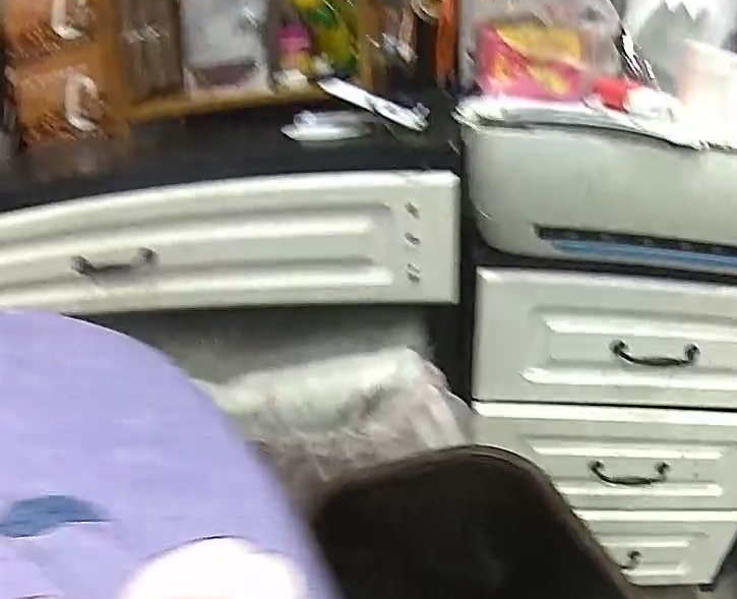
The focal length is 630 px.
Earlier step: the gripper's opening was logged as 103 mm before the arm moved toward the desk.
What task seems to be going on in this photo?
Unclear; no task is plainly visible

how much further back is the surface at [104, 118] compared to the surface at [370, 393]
0.190 m.

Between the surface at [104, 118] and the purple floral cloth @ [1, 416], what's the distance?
0.741 m.

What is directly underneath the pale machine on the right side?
A stack of white drawers with dark handles is under the pale machine.

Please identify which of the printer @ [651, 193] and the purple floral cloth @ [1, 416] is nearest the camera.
The purple floral cloth.

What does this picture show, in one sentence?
A blurry view of a cluttered dark-topped desk with white drawers, a pale printer-like machine at the right, and a purple surface and a dark rounded object in the foreground.

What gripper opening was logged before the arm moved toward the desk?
103 mm

